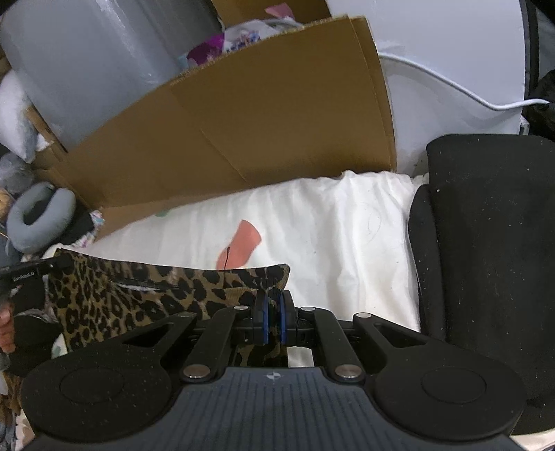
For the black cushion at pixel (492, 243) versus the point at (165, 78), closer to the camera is the black cushion at pixel (492, 243).
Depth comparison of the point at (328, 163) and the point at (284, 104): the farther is the point at (328, 163).
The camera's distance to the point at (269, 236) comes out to 11.5 inches.
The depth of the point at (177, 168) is 15.8 inches.
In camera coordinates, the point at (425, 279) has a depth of 7.2 inches.
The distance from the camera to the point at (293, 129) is 10.8 inches.
